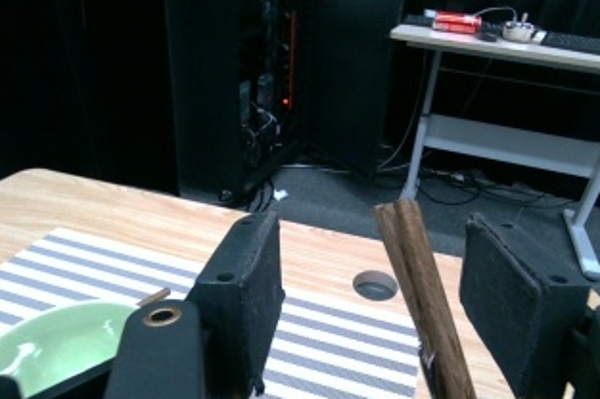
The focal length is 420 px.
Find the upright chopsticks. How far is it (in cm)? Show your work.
Location: (426, 317)
Edges: (418, 337), (455, 326)
Apparent size = √((455 - 418)² + (337 - 326)²) = 39 px
Real size ≈ 1.7 cm
Distance = focal length × real size / apparent size = 420 × 1.7 / 39 = 18.3 cm
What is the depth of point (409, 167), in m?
2.046
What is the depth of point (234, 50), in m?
1.400
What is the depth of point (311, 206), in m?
1.789
